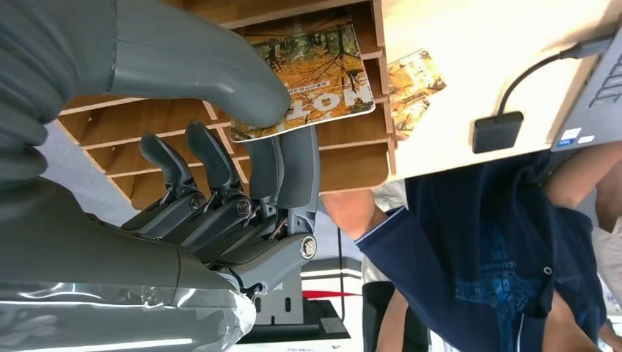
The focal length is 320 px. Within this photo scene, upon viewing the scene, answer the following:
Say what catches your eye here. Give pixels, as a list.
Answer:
- card [315, 81]

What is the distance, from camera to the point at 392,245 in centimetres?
46.6

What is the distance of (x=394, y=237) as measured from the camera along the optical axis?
0.465 meters

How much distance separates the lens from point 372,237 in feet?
1.528
